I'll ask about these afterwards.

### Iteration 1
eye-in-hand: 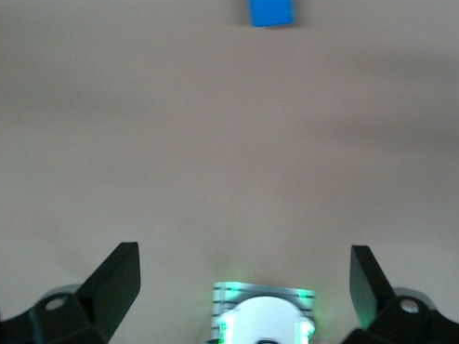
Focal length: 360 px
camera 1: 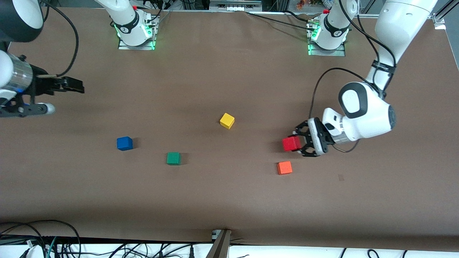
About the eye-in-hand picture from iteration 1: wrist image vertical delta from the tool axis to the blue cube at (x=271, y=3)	17 centimetres up

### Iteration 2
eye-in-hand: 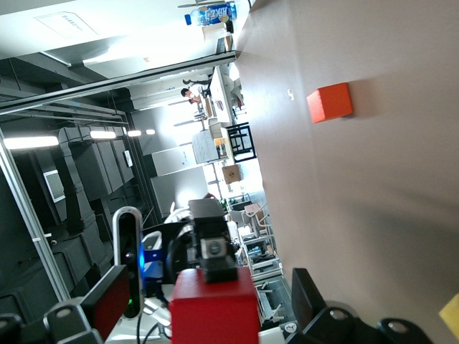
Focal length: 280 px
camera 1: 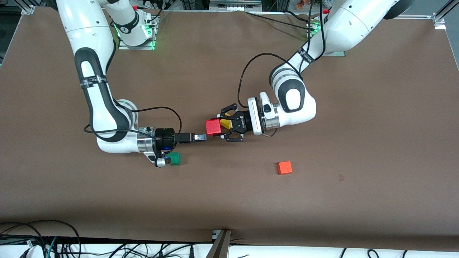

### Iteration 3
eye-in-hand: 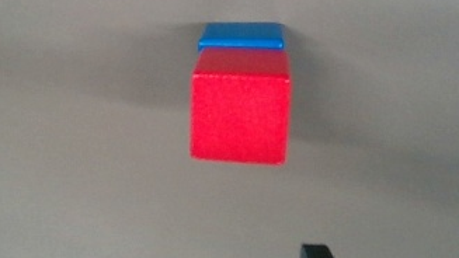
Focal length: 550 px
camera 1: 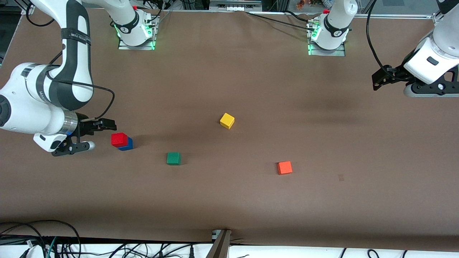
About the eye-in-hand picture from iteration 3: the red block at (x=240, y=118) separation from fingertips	12 centimetres
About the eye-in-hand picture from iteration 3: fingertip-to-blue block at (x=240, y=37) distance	18 centimetres
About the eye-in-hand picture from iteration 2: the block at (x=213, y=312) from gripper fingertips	2 centimetres
